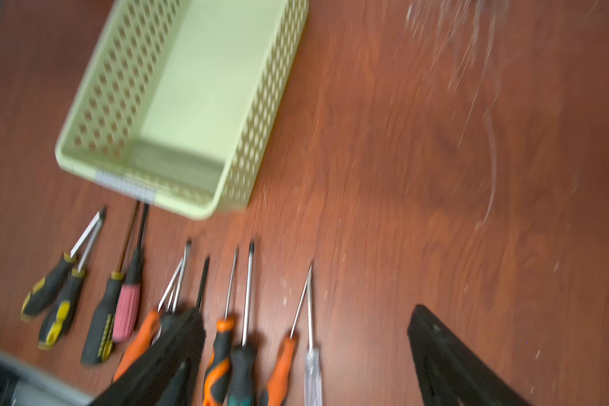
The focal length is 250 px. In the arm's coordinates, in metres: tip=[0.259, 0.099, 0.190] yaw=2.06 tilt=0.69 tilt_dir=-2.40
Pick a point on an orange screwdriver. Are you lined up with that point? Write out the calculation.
Orange screwdriver: pixel (274, 388)
Where the gripper would land if lowered vertically: (346, 266)
Gap right in the picture ≈ -0.074 m
Gap up in the picture ≈ -0.110 m
Picture right, in the arm's axes = (cos(yaw), sin(yaw)) = (cos(2.06), sin(2.06)) = (-0.470, 0.883)
Picture up, in the arm's axes = (-sin(yaw), cos(yaw)) = (-0.883, -0.470)
Move = gap right × picture right + gap up × picture up = -0.074 × (-0.470, 0.883) + (-0.110) × (-0.883, -0.470) = (0.132, -0.014) m
Goal = tip + move = (0.259, 0.099) + (0.132, -0.014) = (0.391, 0.085) m
Distance to move = √(0.132² + (-0.014)²) = 0.133 m
Lined up (within 0.02 m)? 0.133 ≥ 0.02, so no
